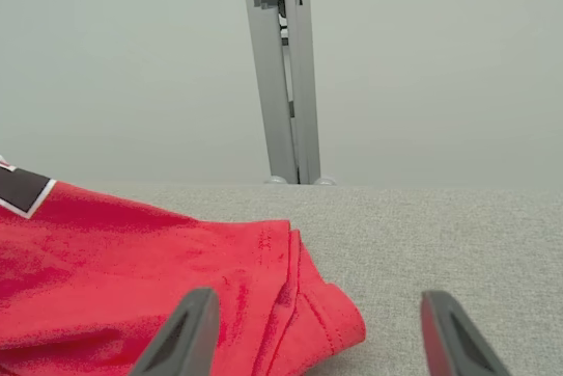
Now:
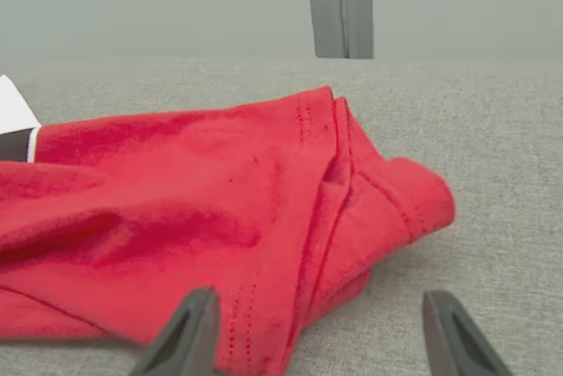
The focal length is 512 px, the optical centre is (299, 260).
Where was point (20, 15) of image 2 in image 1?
[0, 133]
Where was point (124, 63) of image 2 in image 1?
[103, 190]
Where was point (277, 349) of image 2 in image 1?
out of view
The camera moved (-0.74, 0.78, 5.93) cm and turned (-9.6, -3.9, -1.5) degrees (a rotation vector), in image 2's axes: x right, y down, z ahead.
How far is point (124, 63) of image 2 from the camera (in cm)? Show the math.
Match in image 1: (103, 190)
Lens distortion: small
With the camera's turn undone = (103, 190) rotated by (9.6, 3.9, 1.5) degrees = (138, 98)
Disparity in y = 98 - 63 = 35 px
Pixels from centre = 98 - 260 = -162 px
Depth = (focal length · move down - pixels from centre · move ahead) / disparity = (512 · 0.78 - (-162) · 5.93) / 35 = (399.36 - (-960.66)) / 35 = 1360.02 / 35 = 38.9 cm
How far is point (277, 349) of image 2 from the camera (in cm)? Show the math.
Match in image 1: out of view, so can't triangulate
Depth ≈ 14.7 cm
